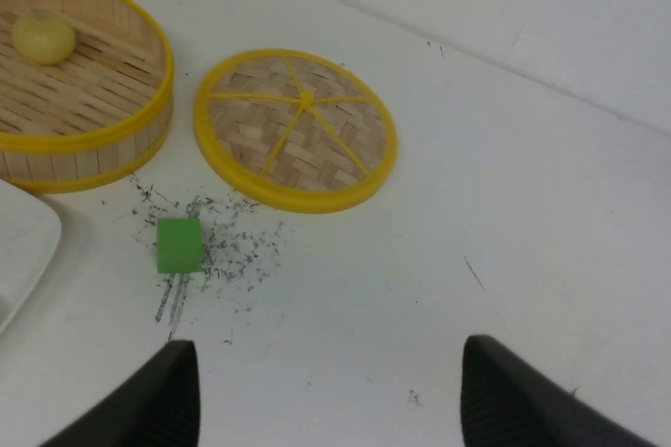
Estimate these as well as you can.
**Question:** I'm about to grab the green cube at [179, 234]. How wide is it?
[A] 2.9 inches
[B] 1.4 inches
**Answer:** B

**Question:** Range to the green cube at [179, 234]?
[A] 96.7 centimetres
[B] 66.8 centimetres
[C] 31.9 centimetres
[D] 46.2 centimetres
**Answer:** D

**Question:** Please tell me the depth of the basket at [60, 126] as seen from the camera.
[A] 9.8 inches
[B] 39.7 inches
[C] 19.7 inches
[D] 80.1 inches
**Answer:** C

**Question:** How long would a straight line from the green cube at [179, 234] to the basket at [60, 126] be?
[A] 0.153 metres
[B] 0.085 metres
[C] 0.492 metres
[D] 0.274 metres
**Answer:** A

